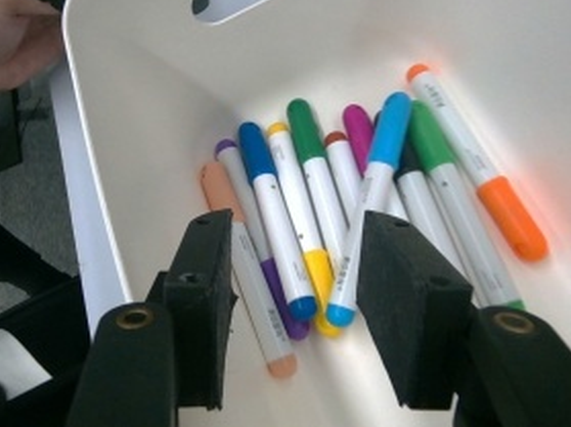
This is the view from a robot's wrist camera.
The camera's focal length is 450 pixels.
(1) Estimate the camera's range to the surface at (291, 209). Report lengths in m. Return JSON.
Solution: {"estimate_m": 0.259}
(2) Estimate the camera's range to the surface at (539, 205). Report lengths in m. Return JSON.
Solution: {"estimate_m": 0.241}
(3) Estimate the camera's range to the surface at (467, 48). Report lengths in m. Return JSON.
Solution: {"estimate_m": 0.249}
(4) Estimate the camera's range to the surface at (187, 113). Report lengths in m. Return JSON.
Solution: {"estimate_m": 0.251}
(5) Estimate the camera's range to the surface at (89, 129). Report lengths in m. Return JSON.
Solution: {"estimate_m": 0.144}
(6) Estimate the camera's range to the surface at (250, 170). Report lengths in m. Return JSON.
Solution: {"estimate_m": 0.268}
